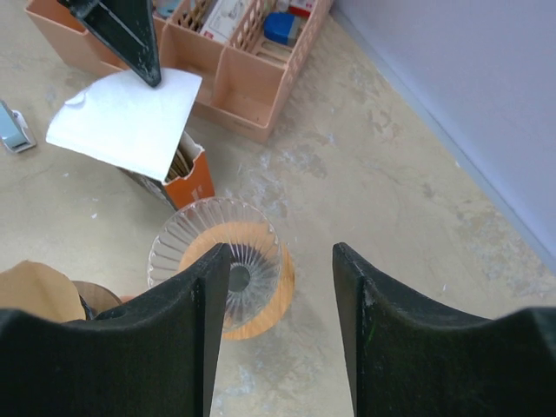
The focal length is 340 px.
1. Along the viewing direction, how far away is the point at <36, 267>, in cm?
21.7 cm.
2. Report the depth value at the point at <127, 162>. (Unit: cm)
30.7 cm.
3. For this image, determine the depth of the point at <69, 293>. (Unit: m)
0.212 m.
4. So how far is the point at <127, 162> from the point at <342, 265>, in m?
0.254 m.
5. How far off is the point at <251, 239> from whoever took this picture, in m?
0.300 m.
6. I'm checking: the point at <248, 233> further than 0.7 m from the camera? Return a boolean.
False
